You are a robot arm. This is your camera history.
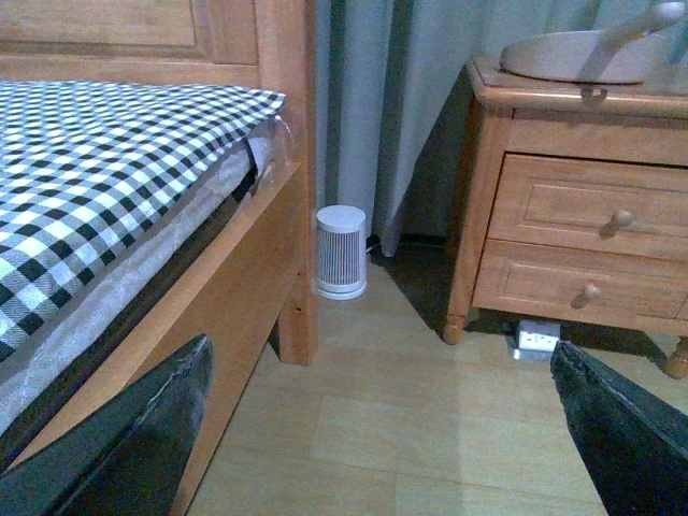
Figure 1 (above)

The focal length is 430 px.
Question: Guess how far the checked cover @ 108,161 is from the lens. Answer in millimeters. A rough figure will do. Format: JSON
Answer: {"answer_mm": 293}

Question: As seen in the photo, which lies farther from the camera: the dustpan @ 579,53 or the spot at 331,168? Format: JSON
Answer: {"answer": "spot at 331,168"}

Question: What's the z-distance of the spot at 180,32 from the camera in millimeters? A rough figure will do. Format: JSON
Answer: {"answer_mm": 538}

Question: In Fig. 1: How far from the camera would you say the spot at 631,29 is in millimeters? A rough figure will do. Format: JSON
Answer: {"answer_mm": 546}

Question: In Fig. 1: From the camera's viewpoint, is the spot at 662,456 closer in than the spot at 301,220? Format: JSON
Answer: {"answer": true}

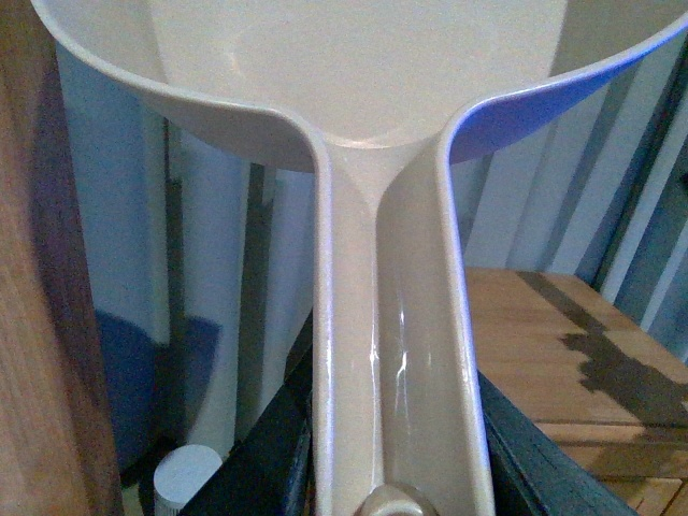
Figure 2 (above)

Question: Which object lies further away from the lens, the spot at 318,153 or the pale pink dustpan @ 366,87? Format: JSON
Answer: {"answer": "pale pink dustpan @ 366,87"}

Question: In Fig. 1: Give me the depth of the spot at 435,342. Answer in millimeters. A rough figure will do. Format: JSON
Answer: {"answer_mm": 883}

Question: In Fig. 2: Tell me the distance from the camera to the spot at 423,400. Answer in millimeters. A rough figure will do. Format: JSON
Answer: {"answer_mm": 78}

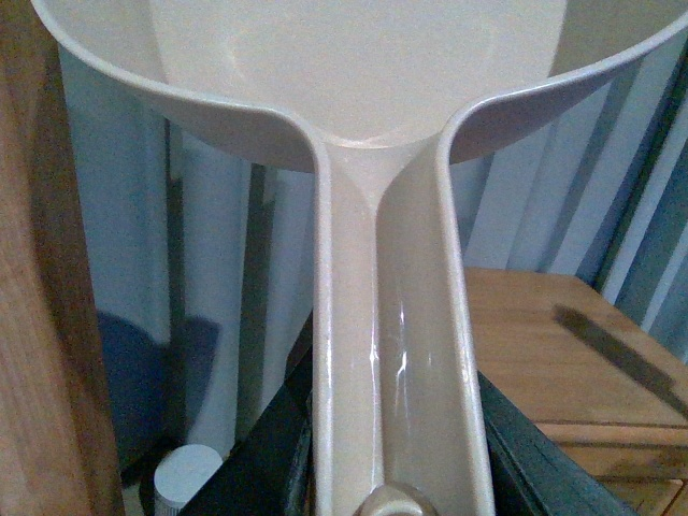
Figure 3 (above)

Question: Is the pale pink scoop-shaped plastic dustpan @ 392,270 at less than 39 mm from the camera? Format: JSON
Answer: {"answer": false}

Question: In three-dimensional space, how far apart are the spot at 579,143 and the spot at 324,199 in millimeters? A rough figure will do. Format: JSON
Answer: {"answer_mm": 835}

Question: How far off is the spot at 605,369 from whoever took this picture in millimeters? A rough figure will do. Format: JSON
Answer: {"answer_mm": 617}

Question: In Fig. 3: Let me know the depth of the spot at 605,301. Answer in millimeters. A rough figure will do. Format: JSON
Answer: {"answer_mm": 829}

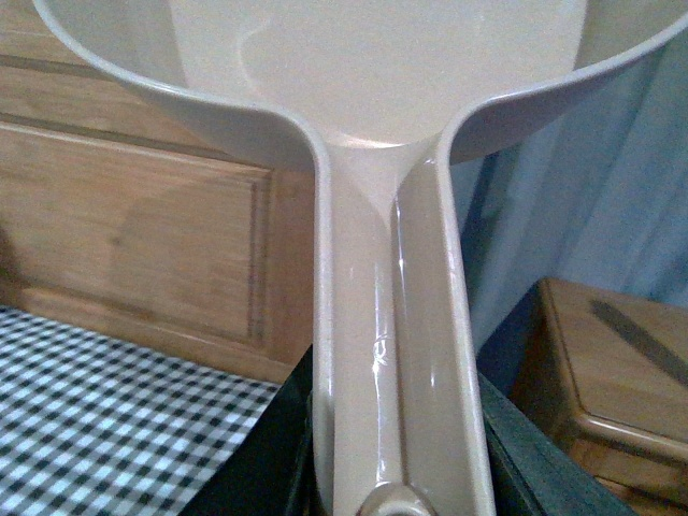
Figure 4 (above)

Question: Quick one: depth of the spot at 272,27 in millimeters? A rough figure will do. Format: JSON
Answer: {"answer_mm": 183}

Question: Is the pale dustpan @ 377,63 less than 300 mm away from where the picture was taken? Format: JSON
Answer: {"answer": true}

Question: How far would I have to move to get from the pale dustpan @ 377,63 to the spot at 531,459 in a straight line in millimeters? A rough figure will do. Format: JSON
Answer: {"answer_mm": 157}

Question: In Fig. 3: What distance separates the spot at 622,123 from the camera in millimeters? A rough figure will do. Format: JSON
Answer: {"answer_mm": 745}

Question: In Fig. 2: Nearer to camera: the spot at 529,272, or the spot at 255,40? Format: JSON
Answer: {"answer": "spot at 255,40"}

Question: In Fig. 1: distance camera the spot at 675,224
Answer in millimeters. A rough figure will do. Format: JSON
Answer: {"answer_mm": 651}

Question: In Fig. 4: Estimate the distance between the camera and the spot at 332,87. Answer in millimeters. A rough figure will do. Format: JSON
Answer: {"answer_mm": 174}

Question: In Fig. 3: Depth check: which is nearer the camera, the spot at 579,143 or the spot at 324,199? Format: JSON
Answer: {"answer": "spot at 324,199"}

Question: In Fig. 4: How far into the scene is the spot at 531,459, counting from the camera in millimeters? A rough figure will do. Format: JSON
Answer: {"answer_mm": 65}

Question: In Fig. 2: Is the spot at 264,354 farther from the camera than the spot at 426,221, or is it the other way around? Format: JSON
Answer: {"answer": "spot at 264,354"}

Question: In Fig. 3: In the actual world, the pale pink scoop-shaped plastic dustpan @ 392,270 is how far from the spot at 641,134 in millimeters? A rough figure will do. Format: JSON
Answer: {"answer_mm": 872}

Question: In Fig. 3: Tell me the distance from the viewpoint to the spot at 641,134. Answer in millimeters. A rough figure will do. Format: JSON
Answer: {"answer_mm": 755}

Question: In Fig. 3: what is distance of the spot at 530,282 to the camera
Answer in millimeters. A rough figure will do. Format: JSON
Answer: {"answer_mm": 867}

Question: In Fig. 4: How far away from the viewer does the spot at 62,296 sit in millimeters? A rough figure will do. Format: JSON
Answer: {"answer_mm": 557}

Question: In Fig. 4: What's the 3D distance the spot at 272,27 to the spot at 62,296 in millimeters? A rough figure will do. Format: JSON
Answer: {"answer_mm": 524}

